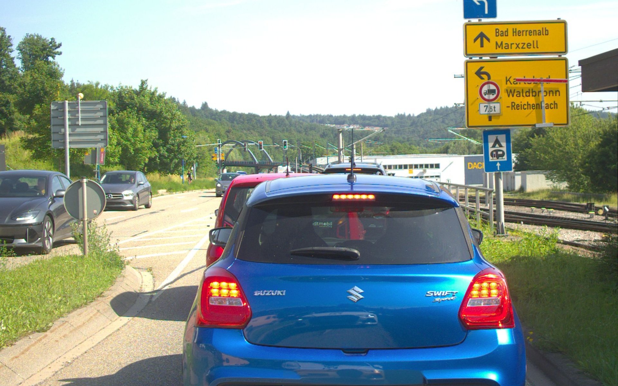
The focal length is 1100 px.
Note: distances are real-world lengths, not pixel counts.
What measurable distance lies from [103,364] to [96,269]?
200 inches

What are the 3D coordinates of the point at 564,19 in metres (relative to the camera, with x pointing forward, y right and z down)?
(19.35, 4.51, -2.96)

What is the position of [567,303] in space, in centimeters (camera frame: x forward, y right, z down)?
(1116, 264, 115)

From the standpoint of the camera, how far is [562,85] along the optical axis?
62.6ft

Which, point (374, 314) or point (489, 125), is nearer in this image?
point (374, 314)

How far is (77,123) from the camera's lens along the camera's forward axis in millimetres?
60056

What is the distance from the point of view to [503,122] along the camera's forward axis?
1916cm

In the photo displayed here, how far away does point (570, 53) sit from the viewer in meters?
19.1

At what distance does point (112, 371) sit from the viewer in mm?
8477

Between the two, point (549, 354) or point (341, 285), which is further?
point (549, 354)

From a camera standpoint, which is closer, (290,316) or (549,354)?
(290,316)

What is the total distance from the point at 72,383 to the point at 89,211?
8.20 meters

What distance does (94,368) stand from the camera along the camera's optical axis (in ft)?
27.8

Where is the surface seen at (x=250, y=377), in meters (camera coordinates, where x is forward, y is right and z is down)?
(5.20, -0.27, 0.88)

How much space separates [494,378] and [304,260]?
109 cm

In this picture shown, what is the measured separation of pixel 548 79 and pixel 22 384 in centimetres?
1339

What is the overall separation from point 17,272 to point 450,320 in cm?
948

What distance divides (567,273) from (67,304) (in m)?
6.00

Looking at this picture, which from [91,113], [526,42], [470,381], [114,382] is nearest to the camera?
[470,381]

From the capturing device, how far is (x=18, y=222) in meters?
19.2

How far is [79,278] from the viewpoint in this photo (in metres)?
12.7

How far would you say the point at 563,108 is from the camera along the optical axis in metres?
19.1

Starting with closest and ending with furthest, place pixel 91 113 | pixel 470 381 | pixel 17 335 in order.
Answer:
pixel 470 381
pixel 17 335
pixel 91 113
